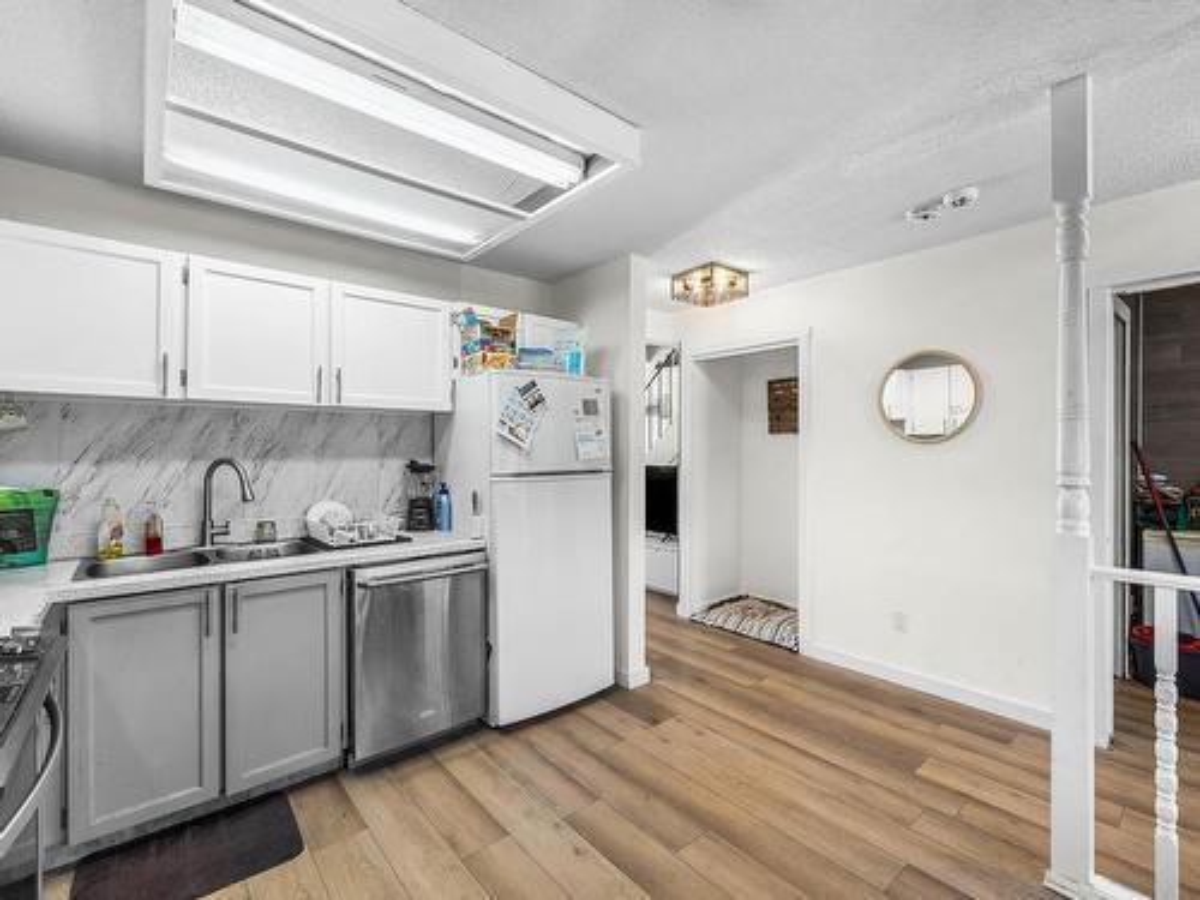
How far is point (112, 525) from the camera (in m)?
2.225
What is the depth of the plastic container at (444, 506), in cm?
293.8
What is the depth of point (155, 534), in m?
2.316
